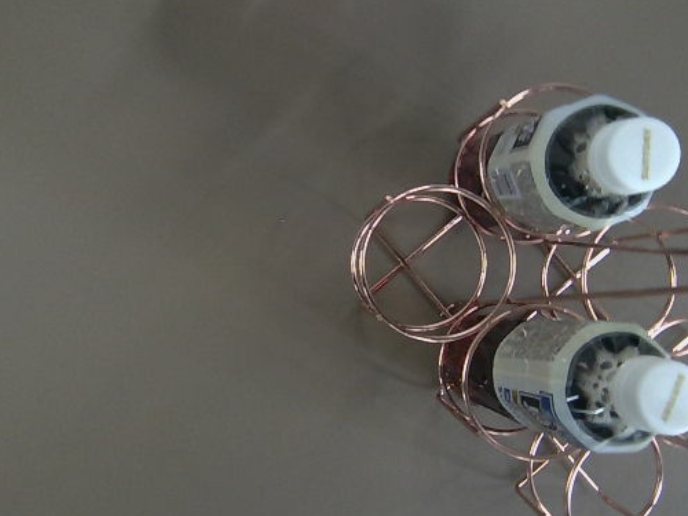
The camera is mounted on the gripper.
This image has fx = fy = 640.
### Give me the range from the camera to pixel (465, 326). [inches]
Close to 19.0 inches.

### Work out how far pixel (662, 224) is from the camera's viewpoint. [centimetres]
Roughly 50.0 centimetres from the viewpoint.

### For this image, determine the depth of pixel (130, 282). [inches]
I'd say 18.6 inches.

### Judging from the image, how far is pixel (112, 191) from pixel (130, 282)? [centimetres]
Approximately 7.1 centimetres.

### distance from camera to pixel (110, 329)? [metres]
Roughly 0.467 metres.

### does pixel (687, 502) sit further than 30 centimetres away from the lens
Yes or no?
Yes

